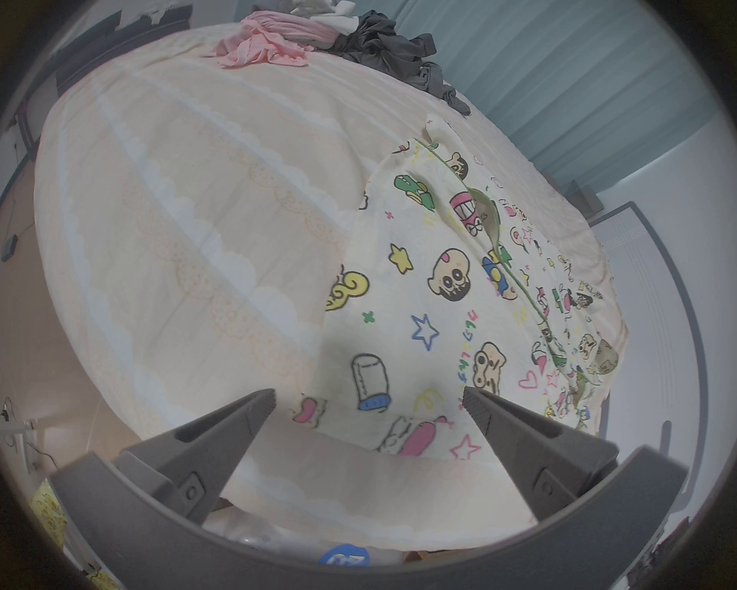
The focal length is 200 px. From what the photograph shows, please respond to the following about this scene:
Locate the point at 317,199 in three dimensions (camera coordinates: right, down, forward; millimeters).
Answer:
(-34, -66, 128)

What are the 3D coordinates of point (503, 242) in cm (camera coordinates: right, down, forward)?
(17.8, -6.8, 22.4)

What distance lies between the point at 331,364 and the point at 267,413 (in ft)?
0.130

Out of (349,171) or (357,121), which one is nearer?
(349,171)

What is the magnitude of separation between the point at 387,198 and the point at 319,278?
8.2 centimetres

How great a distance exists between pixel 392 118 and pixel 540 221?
1.362 ft

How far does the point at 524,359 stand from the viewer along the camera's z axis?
166mm

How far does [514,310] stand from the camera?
0.179 meters

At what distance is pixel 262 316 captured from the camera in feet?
0.306

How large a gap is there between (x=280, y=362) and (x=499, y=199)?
0.350 m

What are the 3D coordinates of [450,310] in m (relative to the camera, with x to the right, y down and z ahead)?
(0.061, 0.011, 0.140)

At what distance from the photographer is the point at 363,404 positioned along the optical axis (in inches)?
3.89

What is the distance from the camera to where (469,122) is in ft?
1.394

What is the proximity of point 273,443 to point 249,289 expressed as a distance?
0.079 meters

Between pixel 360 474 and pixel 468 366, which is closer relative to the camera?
pixel 360 474

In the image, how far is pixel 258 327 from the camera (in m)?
0.091

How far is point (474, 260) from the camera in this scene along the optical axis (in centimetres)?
17.0

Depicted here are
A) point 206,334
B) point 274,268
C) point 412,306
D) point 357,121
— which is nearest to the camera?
point 206,334

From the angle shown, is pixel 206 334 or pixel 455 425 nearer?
pixel 206 334

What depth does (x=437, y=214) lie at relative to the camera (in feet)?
0.521

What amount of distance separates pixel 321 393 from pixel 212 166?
16.4cm

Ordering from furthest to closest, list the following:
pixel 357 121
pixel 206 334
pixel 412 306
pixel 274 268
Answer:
pixel 357 121, pixel 412 306, pixel 274 268, pixel 206 334

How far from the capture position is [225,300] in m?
0.088
